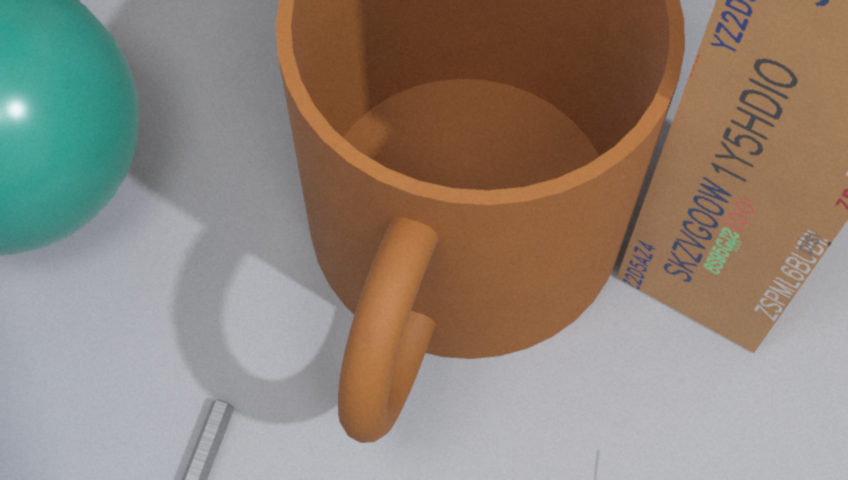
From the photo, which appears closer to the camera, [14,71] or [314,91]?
[14,71]

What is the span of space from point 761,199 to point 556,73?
0.084m

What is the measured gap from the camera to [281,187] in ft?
1.079

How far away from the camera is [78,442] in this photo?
30.0 cm

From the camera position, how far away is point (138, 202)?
327 mm

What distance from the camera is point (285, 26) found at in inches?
9.82

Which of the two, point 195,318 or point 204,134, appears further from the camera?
point 204,134

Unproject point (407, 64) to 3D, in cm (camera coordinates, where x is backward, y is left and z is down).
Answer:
(-32.6, 0.4, -4.5)

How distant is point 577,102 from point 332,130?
103 mm

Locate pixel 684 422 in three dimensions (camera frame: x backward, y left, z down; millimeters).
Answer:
(-303, -62, 44)

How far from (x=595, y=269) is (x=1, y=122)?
13.4 cm

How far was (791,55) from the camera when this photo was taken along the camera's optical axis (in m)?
0.212

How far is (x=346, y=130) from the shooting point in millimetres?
330

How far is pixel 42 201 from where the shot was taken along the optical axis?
28.0cm

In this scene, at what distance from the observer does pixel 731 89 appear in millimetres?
229

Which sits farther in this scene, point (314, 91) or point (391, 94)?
point (391, 94)

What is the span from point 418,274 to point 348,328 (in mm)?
76
